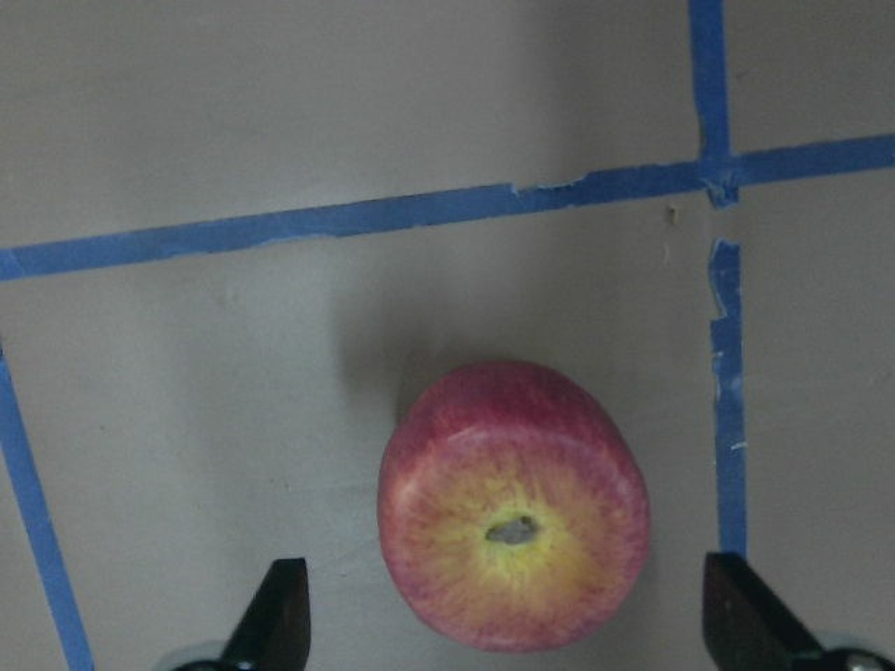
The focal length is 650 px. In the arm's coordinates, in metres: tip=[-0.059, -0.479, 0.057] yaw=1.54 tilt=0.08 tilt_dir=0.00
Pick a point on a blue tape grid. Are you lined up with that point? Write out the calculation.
Blue tape grid: pixel (14, 441)
Going straight down, the gripper lands at: (501, 570)
Error right in the image ≈ -0.161 m
Error up in the image ≈ 0.014 m
Image right, in the arm's axes = (cos(yaw), sin(yaw)) = (cos(1.54), sin(1.54)) = (0.031, 1.000)
Image up, in the arm's axes = (-sin(yaw), cos(yaw)) = (-1.000, 0.031)
Move = error right × image right + error up × image up = -0.161 × (0.031, 1.000) + 0.014 × (-1.000, 0.031) = (-0.019, -0.161) m
Goal = tip + move = (-0.059, -0.479) + (-0.019, -0.161) = (-0.078, -0.640) m
Length of the move = √((-0.019)² + (-0.161)²) = 0.162 m
Lined up (within 0.02 m)? 0.162 ≥ 0.02, so no
